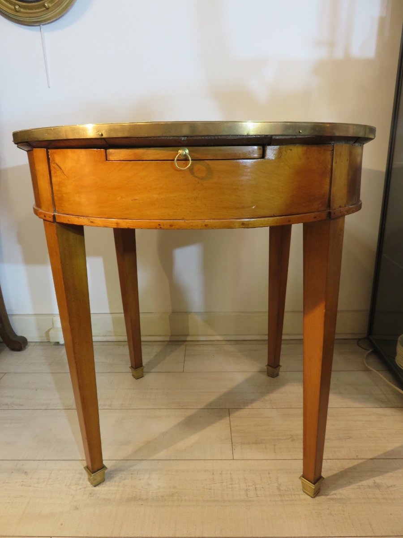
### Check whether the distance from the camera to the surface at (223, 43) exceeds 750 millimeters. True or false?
True.

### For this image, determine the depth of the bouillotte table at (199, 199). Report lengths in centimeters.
~81.4 centimeters.

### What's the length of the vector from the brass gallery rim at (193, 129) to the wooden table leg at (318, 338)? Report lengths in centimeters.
~44.9 centimeters.

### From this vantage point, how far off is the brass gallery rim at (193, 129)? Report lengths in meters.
~0.756 meters.

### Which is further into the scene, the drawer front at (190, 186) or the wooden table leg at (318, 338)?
The wooden table leg.

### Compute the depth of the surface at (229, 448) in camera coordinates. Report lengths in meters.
~1.161 meters.

